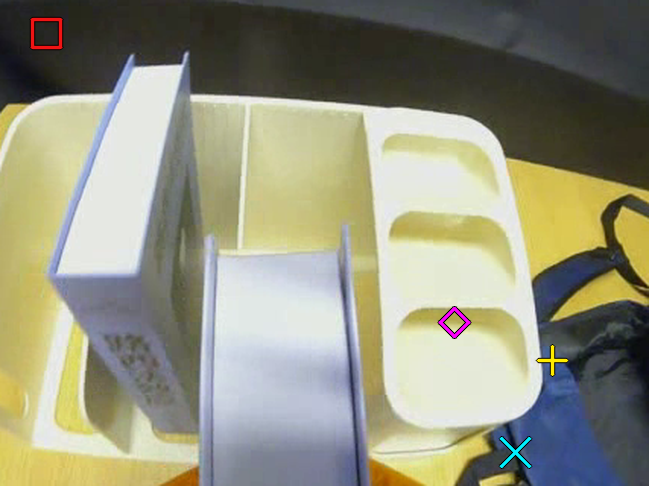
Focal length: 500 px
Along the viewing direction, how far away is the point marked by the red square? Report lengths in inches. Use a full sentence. The camera depth at the point marked by the red square is 17.9 in.
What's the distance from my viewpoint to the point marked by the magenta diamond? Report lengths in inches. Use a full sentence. In this image, the depth of the point marked by the magenta diamond is roughly 10.9 in.
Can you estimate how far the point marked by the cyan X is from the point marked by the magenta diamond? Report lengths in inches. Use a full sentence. Measured point to point, the point marked by the magenta diamond and the point marked by the cyan X are 6.8 in apart.
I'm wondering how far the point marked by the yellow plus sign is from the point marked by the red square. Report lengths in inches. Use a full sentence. The distance from the point marked by the red square to the point marked by the yellow plus sign is 26.3 in.
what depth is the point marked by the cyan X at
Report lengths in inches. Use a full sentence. The camera depth at the point marked by the cyan X is 13.3 in.
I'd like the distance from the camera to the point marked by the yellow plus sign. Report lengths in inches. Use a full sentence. Along the camera's viewing axis, the point marked by the yellow plus sign is 14.9 in out.
